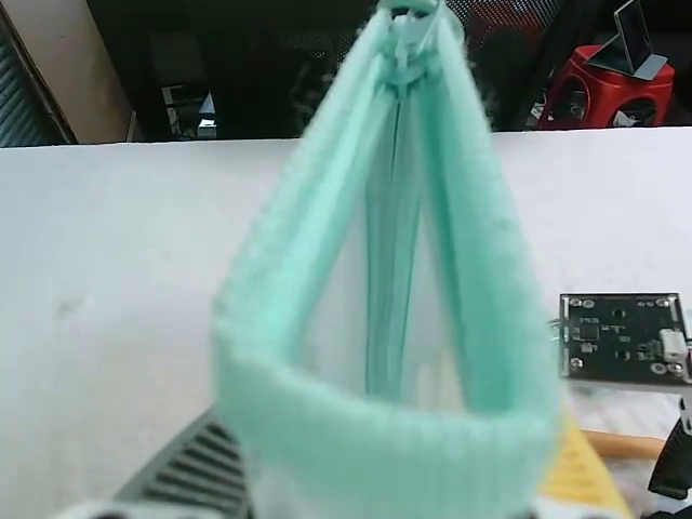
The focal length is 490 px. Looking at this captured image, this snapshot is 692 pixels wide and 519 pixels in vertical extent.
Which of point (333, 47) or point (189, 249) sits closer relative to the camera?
point (189, 249)

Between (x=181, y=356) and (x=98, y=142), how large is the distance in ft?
2.983

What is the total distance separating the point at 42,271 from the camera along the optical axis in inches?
13.69

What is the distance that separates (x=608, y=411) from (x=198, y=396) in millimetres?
231

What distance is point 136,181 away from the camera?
0.433 meters

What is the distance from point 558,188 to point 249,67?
14.40 inches

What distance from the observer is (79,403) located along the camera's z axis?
0.272 meters

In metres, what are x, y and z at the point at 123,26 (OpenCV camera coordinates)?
(-0.529, -0.555, 1.169)

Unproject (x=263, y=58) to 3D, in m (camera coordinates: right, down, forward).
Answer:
(-0.093, -0.227, 0.557)

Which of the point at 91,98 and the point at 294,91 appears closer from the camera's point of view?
the point at 294,91

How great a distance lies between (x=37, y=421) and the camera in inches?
10.37

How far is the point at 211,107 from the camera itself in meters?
0.682

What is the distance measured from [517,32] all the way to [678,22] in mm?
1568

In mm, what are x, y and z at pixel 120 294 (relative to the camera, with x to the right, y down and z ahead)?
(-153, 24, 334)

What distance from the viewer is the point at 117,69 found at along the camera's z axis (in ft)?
4.009

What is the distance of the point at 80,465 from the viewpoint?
0.246 m

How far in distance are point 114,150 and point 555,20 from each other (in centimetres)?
48.5

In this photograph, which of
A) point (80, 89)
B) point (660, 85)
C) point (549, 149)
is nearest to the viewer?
point (549, 149)

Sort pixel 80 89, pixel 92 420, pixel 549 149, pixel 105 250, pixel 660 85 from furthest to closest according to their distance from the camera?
pixel 660 85 → pixel 80 89 → pixel 549 149 → pixel 105 250 → pixel 92 420

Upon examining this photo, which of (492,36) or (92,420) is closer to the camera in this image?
(92,420)

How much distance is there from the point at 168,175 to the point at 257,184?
83 mm

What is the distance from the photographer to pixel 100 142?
1047 millimetres

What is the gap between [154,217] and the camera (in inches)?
15.62
